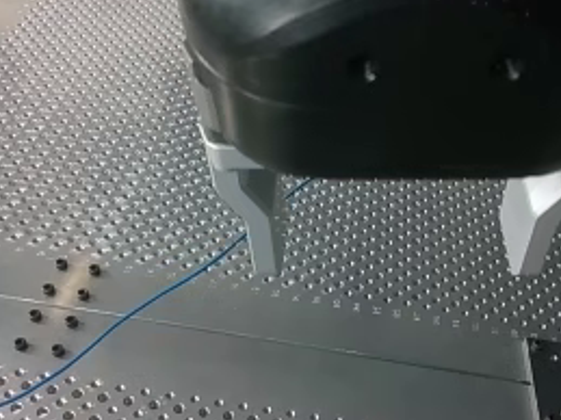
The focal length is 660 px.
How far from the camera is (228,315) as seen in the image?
0.607 metres

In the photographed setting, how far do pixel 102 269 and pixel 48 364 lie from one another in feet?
0.352

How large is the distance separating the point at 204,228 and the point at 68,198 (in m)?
0.140

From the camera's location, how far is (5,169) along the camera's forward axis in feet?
2.339

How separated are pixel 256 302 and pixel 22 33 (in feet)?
1.699

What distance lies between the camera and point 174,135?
78.7cm

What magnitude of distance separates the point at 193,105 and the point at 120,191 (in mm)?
176

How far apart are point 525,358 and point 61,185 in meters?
0.496

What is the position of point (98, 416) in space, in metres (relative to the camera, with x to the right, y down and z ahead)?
(-0.141, 0.161, 0.525)

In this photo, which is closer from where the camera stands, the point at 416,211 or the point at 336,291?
the point at 336,291

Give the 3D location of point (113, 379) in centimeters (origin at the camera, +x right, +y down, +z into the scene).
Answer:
(-13.5, 13.9, 54.9)

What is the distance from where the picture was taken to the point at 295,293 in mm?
634

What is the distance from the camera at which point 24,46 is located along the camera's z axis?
0.877 metres

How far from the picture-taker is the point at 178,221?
0.687 m

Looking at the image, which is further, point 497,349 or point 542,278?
point 542,278

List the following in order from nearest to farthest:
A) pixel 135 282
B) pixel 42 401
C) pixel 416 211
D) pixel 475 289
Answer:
pixel 42 401
pixel 135 282
pixel 475 289
pixel 416 211

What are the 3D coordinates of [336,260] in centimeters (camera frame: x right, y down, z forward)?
(5.8, 5.2, 67.1)

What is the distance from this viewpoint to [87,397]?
0.535 m

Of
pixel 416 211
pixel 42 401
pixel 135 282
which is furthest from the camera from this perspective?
pixel 416 211

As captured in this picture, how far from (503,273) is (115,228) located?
40.3 cm

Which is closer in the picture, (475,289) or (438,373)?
(438,373)

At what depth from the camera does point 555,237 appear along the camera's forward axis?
0.734 metres

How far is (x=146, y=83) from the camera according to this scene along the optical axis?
854 mm
